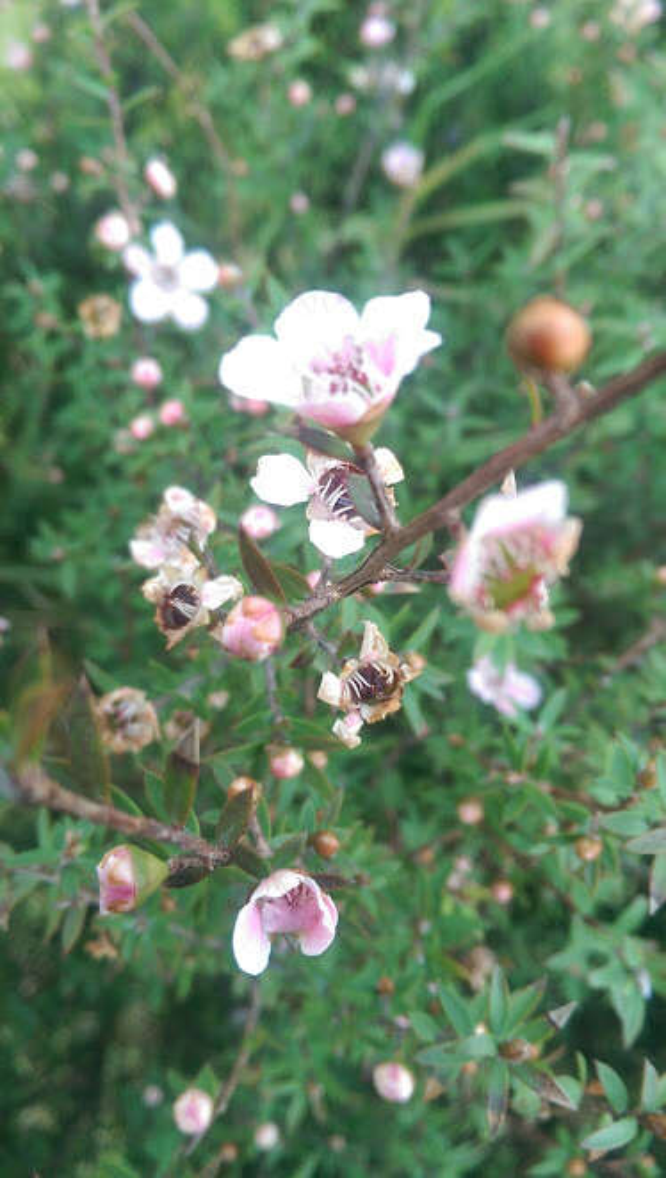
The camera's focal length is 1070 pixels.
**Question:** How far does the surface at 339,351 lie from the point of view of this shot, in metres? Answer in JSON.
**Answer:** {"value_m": 0.083}

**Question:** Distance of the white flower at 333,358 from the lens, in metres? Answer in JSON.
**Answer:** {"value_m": 0.083}

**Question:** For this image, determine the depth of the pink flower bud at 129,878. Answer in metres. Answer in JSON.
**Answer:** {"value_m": 0.074}

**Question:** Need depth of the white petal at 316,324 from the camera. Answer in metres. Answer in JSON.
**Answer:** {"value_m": 0.082}

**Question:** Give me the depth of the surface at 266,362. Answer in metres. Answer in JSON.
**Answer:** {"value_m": 0.081}

